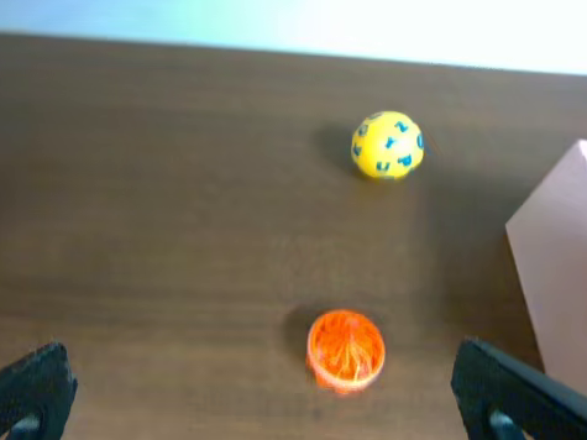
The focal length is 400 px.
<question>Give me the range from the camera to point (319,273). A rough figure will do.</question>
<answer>0.34 meters</answer>
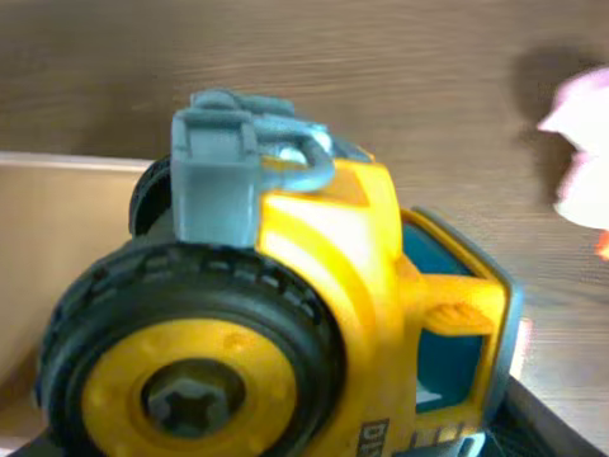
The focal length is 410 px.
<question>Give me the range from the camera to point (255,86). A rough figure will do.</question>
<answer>0.33 meters</answer>
